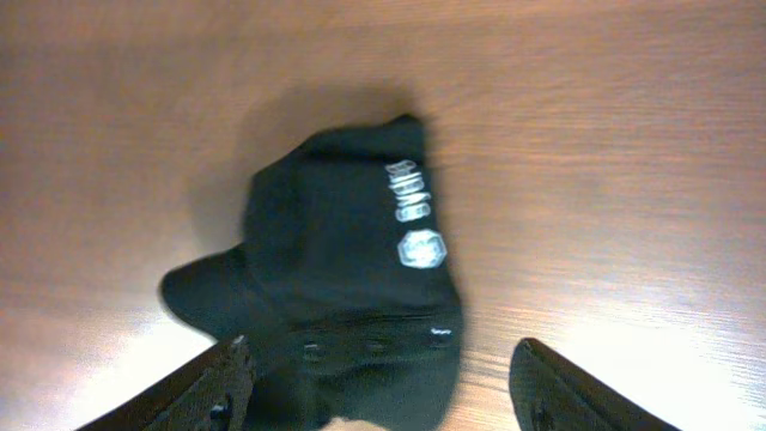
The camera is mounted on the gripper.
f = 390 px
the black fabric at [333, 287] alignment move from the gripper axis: Left: 3.3 centimetres and down: 8.7 centimetres.
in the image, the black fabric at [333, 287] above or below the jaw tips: Above.
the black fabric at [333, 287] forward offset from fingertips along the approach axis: 15.1 centimetres.
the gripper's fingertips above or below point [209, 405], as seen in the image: Above.
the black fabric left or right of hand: Left.
